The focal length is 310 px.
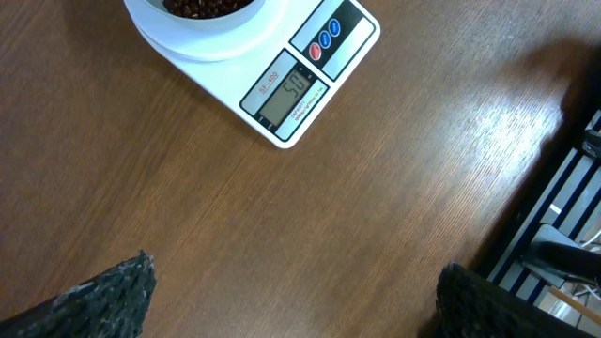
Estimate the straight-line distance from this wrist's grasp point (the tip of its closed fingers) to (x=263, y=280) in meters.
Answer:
0.219

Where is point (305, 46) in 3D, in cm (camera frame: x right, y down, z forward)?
(0.4, -11.4, 28.1)

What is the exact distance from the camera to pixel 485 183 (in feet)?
1.024

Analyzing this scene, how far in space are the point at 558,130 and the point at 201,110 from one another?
1.206 ft

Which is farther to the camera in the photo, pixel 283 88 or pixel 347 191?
pixel 347 191

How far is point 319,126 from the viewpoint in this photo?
30.1cm

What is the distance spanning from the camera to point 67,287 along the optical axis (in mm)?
286

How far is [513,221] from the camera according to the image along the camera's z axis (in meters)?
0.309

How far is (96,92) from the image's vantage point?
289 millimetres

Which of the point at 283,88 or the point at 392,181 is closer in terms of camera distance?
the point at 283,88

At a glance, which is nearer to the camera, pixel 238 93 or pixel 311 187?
pixel 238 93

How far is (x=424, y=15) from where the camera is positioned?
308mm

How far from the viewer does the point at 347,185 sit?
0.303 meters

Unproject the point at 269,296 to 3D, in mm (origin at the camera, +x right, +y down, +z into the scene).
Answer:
(-30, 124, 298)

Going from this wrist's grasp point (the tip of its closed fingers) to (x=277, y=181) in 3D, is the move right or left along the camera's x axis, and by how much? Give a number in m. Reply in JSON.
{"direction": "left", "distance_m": 0.022}

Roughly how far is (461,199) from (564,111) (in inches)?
5.75

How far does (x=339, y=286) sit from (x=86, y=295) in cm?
26.5

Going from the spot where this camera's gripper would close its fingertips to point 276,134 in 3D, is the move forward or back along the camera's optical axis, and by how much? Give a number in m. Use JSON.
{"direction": "forward", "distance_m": 0.187}

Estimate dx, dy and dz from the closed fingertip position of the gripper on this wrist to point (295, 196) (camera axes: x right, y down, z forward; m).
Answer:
(-0.005, -0.007, 0.205)

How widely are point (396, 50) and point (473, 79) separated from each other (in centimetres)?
8.6

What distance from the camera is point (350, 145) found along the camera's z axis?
0.303m

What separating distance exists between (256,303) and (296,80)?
21.8cm

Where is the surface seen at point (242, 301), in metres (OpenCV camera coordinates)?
(-0.057, 0.129, 0.296)

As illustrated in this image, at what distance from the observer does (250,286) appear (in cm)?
29.7

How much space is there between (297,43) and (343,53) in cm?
4.4
